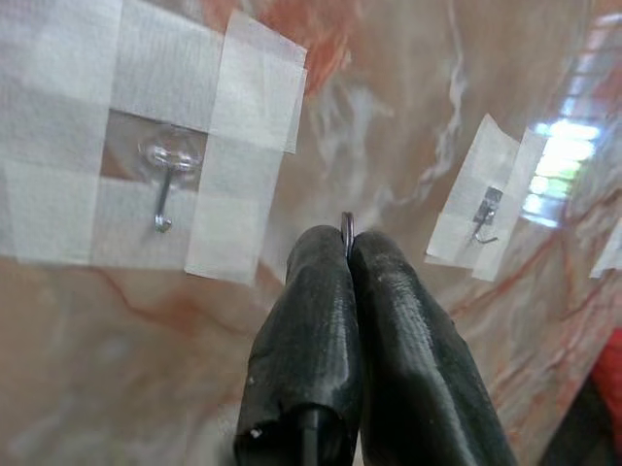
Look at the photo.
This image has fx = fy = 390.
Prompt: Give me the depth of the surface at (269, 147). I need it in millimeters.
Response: approx. 160 mm

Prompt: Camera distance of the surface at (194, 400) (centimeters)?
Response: approx. 19.4 cm

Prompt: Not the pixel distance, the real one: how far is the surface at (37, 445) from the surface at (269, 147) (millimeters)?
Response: approx. 151 mm

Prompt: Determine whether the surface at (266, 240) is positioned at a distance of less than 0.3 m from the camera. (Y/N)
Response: Y

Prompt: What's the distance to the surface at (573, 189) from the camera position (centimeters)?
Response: approx. 35.6 cm

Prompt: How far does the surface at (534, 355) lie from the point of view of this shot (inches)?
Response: approx. 18.6 in

